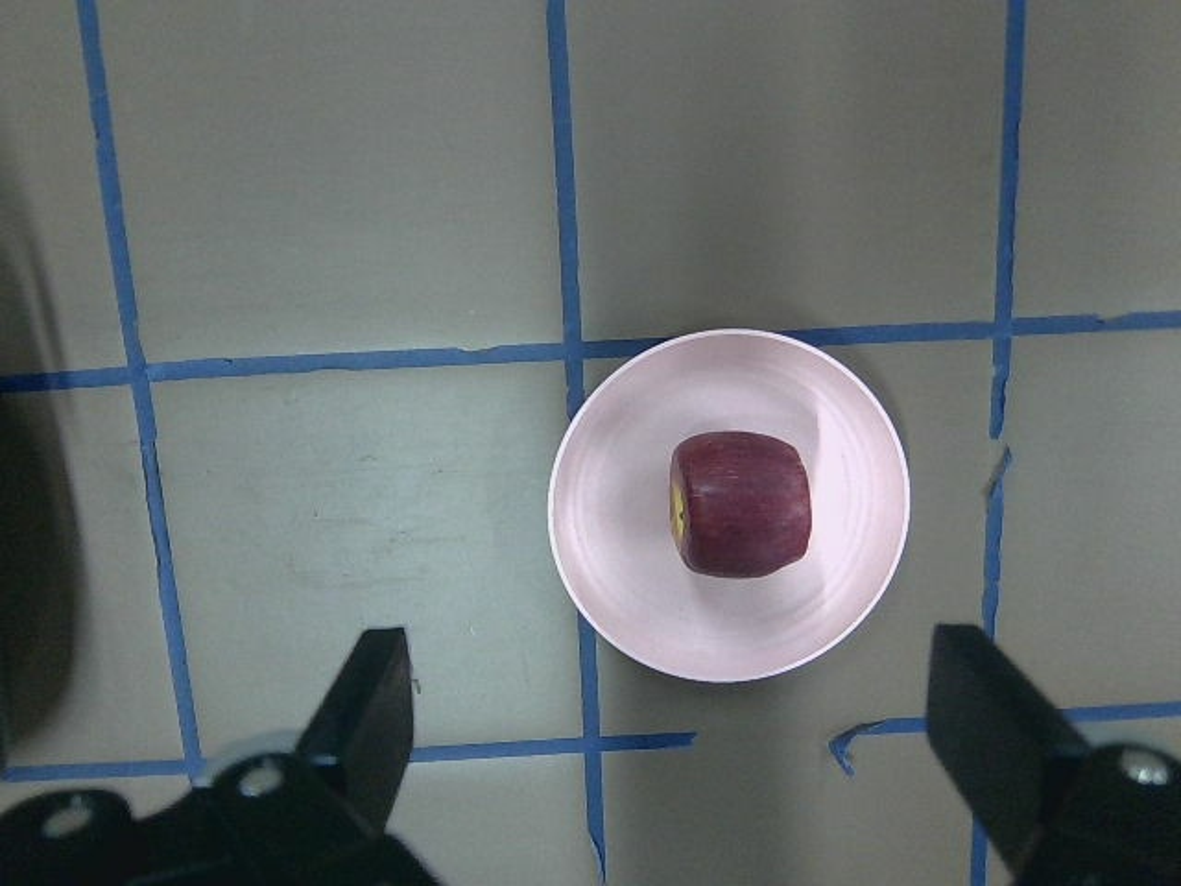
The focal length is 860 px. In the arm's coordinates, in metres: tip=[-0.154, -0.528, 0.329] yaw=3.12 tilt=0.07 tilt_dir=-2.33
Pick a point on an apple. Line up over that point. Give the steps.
Apple: at (740, 499)
Spot straight below the gripper: (614, 420)
Offset right in the picture ≈ 0.059 m
Offset up in the picture ≈ -0.030 m
Picture right, in the arm's axes = (cos(yaw), sin(yaw)) = (cos(3.12), sin(3.12)) = (-1.000, 0.022)
Picture up, in the arm's axes = (-sin(yaw), cos(yaw)) = (-0.022, -1.000)
Move = offset right * picture right + offset up * picture up = 0.059 * (-1.000, 0.022) + (-0.030) * (-0.022, -1.000) = (-0.058, 0.031) m
New position = tip + move = (-0.154, -0.528) + (-0.058, 0.031) = (-0.212, -0.497) m
Length of the move = sqrt((-0.058)^2 + 0.031^2) = 0.066 m
Lined up already (within 0.02 m)? 0.066 >= 0.02, so no
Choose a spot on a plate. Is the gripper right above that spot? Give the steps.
Plate: at (694, 626)
Spot straight below the gripper: (614, 420)
Offset right in the picture ≈ 0.046 m
Offset up in the picture ≈ -0.122 m
Picture right, in the arm's axes = (cos(yaw), sin(yaw)) = (cos(3.12), sin(3.12)) = (-1.000, 0.022)
Picture up, in the arm's axes = (-sin(yaw), cos(yaw)) = (-0.022, -1.000)
Move = offset right * picture right + offset up * picture up = 0.046 * (-1.000, 0.022) + (-0.122) * (-0.022, -1.000) = (-0.043, 0.123) m
New position = tip + move = (-0.154, -0.528) + (-0.043, 0.123) = (-0.197, -0.405) m
Length of the move = sqrt((-0.043)^2 + 0.123^2) = 0.130 m
Lined up (within 0.02 m)? 0.130 >= 0.02, so no
